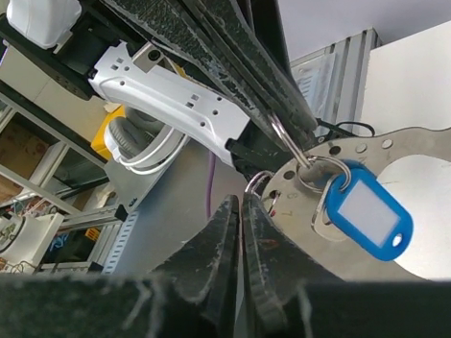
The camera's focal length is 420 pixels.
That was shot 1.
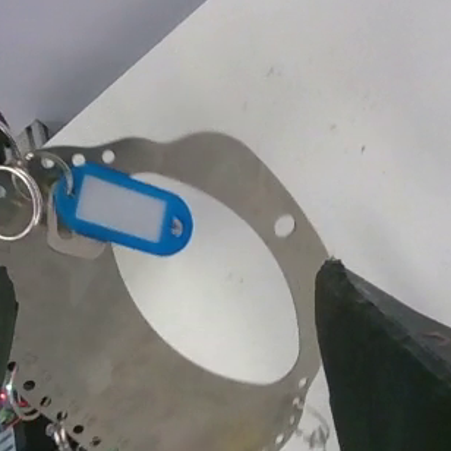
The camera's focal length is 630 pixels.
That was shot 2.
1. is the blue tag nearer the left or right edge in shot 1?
right
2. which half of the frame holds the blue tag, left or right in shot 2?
left
